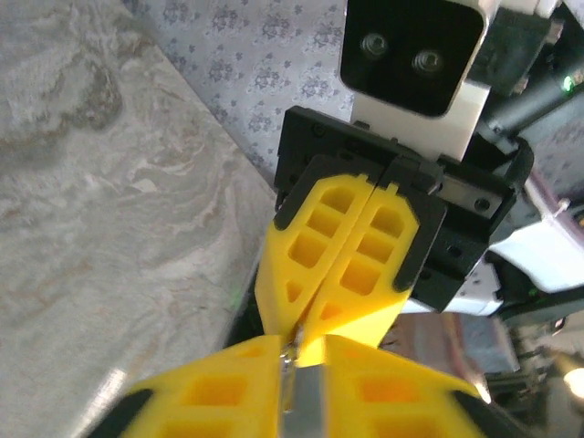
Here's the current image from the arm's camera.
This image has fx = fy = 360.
Could you estimate how far the surface at <353, 57> is from the camera? Roughly is fine.
Answer: 123mm
Which object, the surface at <256, 208> or the surface at <243, 302>, has more distance to the camera?
Answer: the surface at <256, 208>
The surface at <204, 15> is how far from the camera? Roughly is fine.
Answer: 594mm
